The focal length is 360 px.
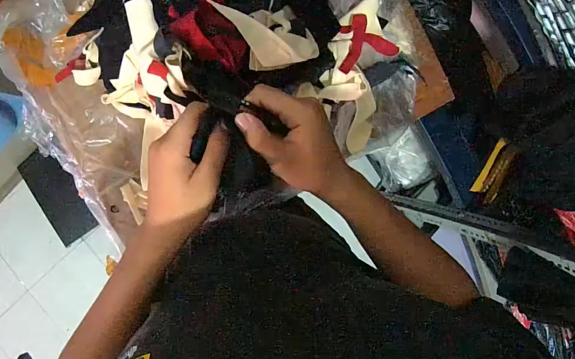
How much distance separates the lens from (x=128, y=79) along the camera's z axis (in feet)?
1.952

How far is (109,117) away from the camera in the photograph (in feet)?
2.022

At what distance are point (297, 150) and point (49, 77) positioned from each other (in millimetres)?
556

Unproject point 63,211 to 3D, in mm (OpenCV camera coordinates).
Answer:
(-919, 106, 1292)

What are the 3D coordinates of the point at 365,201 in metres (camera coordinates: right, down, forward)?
(0.083, 0.021, 0.380)

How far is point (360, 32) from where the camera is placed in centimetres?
61.9

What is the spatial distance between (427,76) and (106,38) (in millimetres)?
660

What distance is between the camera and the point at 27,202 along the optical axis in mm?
1255

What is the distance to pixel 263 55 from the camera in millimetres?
523

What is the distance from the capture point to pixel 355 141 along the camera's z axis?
0.676 meters

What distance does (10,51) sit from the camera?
0.472m

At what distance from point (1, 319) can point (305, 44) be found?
1840 millimetres

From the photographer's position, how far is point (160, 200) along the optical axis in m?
0.324

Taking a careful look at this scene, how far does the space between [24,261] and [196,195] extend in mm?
1456

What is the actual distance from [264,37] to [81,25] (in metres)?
0.327

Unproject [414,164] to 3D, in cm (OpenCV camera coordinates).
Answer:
(49.7, -7.4, 134.9)

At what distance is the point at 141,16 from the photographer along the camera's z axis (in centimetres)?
50.7
